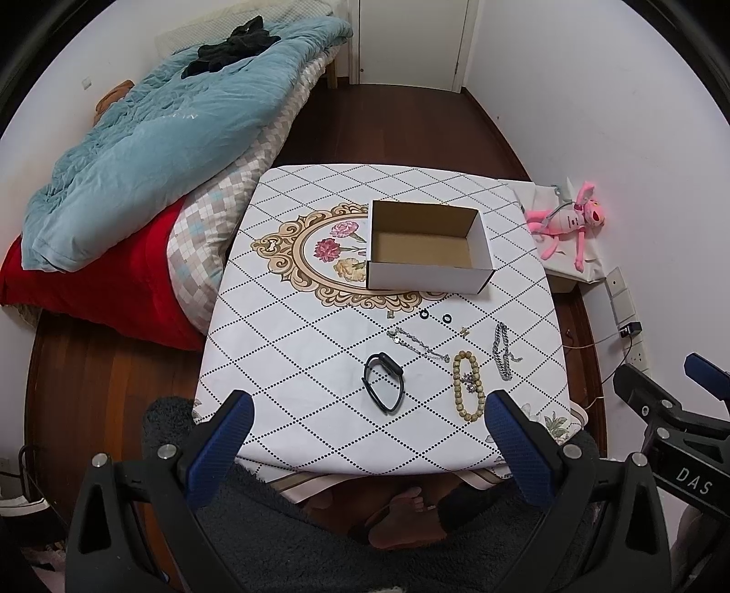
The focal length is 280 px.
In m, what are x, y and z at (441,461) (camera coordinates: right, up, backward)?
(0.096, -0.195, -0.315)

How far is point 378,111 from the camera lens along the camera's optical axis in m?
1.50

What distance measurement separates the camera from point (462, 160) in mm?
1287

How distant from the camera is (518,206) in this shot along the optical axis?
0.52m

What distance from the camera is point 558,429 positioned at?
12.80 inches

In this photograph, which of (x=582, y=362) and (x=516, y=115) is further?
(x=516, y=115)

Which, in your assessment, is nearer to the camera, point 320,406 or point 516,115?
point 320,406

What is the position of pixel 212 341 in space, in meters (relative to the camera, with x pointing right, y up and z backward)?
(-0.232, -0.048, -0.373)

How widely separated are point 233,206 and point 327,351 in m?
0.38

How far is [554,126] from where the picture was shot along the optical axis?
0.82 metres

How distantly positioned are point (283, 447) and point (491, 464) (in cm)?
28.0

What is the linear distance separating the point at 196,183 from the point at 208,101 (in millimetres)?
225

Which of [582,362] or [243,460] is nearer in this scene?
[243,460]

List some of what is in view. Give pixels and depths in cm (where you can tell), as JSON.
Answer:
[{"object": "thick silver chain", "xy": [502, 350]}, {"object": "black wristband", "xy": [384, 382], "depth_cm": 35.9}, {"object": "table", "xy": [283, 346], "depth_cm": 37.7}, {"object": "wooden bead bracelet", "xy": [468, 386]}, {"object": "thin silver chain", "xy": [418, 345]}, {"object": "blue quilt", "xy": [151, 146]}]

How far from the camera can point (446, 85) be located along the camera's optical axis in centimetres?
171.9

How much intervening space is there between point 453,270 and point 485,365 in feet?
0.47

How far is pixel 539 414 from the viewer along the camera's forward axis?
0.34 metres

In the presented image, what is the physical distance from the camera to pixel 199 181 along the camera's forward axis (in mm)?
452
